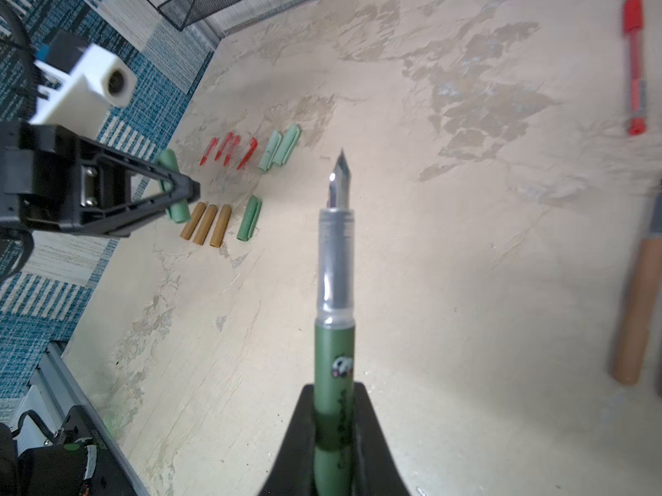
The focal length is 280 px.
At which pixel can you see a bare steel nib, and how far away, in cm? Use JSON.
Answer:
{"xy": [340, 180], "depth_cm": 7.5}

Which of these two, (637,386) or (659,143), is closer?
(637,386)

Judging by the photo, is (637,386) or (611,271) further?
(611,271)

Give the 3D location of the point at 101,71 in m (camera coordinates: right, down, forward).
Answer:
(-0.181, -0.131, 0.221)

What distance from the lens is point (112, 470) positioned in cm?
33.1

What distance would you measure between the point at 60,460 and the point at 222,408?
0.706ft

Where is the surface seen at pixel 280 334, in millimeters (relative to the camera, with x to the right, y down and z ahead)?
(-50, 81, 284)

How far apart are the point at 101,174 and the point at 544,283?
1.084ft

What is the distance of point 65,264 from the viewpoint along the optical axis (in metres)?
0.556

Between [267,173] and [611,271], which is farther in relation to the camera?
[267,173]

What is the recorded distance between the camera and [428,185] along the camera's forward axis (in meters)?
0.257

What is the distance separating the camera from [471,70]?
0.276 m

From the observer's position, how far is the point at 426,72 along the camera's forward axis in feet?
0.999

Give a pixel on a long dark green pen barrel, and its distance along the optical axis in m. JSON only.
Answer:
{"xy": [334, 351], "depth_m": 0.076}

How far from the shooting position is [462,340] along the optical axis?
20.2 centimetres

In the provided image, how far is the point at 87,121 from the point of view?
23.0 cm

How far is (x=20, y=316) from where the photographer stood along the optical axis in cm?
51.9

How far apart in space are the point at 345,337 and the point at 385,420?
0.557 ft

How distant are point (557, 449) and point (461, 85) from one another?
284 millimetres
